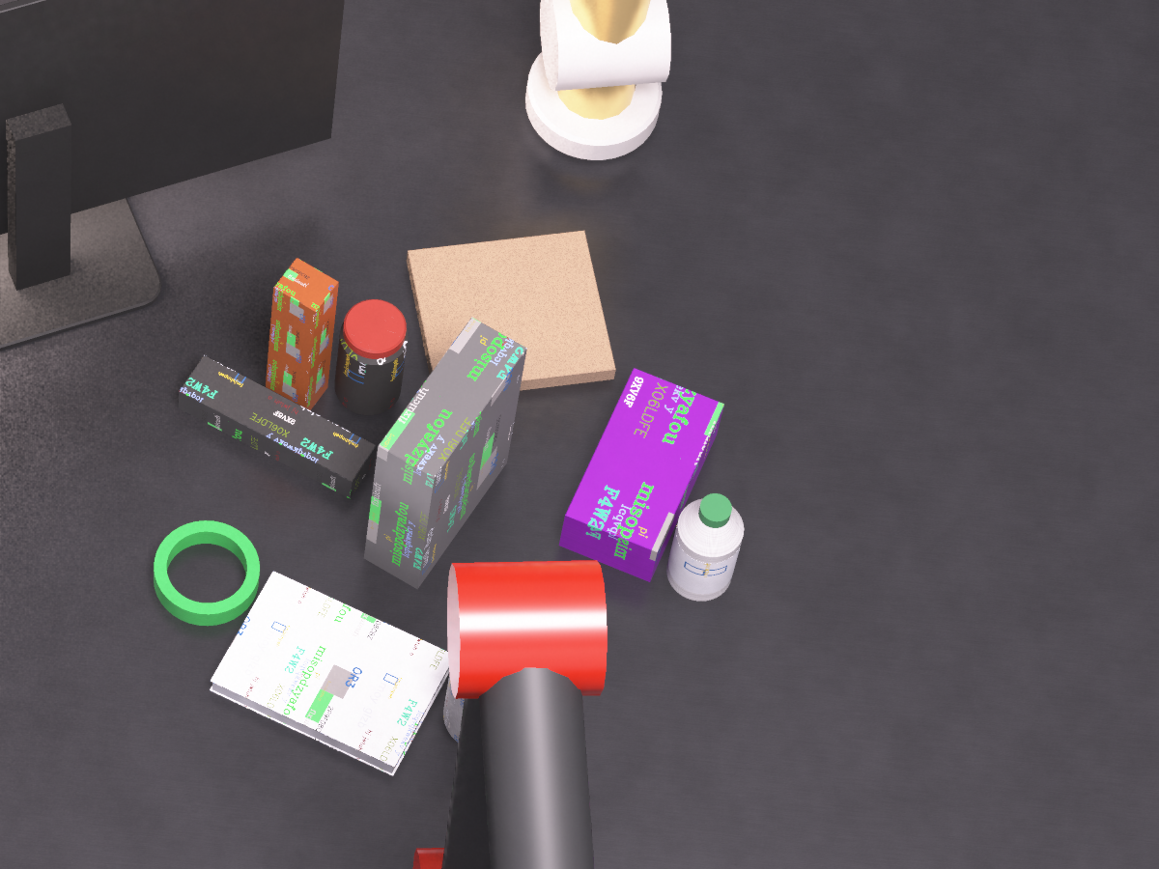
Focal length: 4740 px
What's the depth of the surface at (419, 461) in this frame?
Answer:
14.2 feet
I'm checking: the surface at (449, 732) further than 8 feet from the camera?
Answer:
yes
What depth does the camera see the surface at (210, 409) at?
Answer:
14.9 feet
If you stretched a string from the box @ (276, 426) straight to the surface at (907, 825), how long would it be?
Answer:
2.3 feet
how far away is the surface at (210, 409) from the surface at (468, 429)
Answer:
1.1 feet
How far is the box @ (276, 426) from me, looking through this camera?
Answer:
14.9 feet
